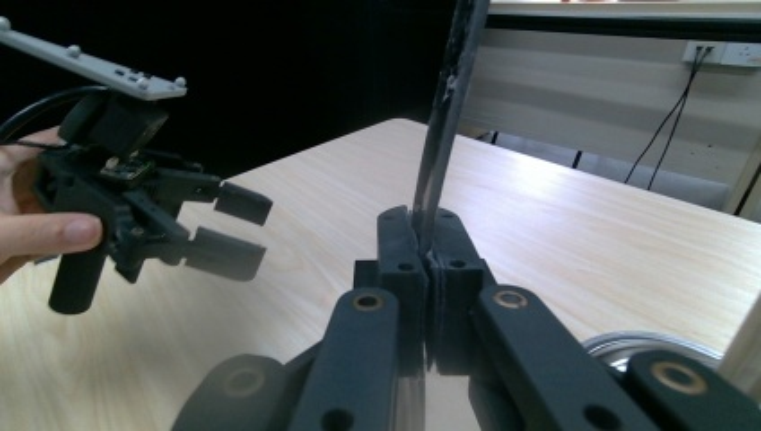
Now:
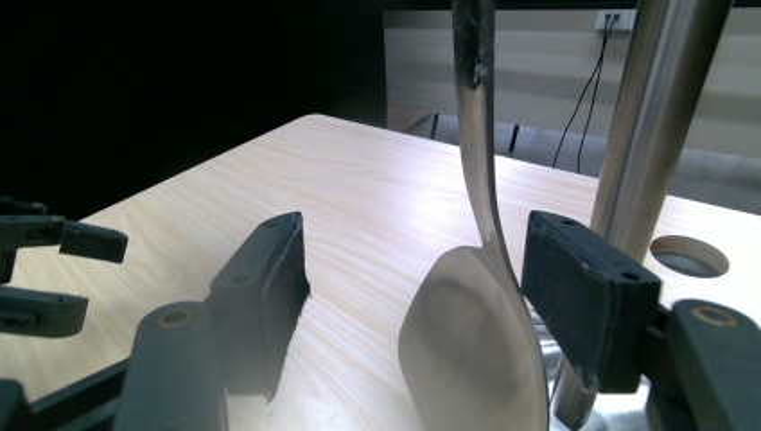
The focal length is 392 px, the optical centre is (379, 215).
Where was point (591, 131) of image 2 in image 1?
[665, 167]
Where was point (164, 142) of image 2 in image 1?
[244, 133]
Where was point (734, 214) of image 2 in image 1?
out of view
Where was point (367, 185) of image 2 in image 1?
[462, 190]
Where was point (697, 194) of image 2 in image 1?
out of view
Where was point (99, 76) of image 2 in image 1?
[199, 66]
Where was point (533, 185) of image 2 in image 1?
[636, 208]
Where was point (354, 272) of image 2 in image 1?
hidden
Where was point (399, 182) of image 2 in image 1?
[495, 190]
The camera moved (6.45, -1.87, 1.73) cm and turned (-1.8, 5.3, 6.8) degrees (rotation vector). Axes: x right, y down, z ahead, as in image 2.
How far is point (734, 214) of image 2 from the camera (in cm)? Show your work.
Match in image 1: out of view, so can't triangulate
Estimated depth ≈ 33.5 cm
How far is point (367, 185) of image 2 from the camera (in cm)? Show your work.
Match in image 1: (462, 190)
Lens distortion: small
With the camera's turn undone = (462, 190) rotated by (1.8, -5.3, -6.8) degrees = (421, 171)
Shift in x = 421 - 367 = 54 px
Pixels from centre = 421 - 379 = 42 px
Depth = (focal length * move right - pixels from centre * move ahead) / shift = (392 * 6.45 - 42 * 1.73) / 54 = (2528.4 - 72.66) / 54 = 2455.74 / 54 = 45.5 cm
